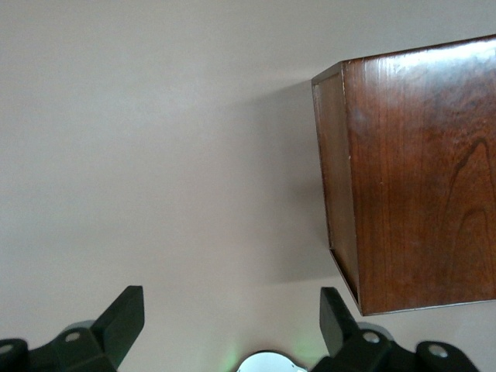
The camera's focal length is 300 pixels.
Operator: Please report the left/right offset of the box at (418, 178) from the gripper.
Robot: 220 millimeters right
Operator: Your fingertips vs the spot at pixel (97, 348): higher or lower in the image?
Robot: higher
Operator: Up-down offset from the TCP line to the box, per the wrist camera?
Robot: 57 millimeters up
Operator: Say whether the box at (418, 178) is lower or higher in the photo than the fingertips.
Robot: higher
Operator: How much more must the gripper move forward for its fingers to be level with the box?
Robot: 215 millimeters
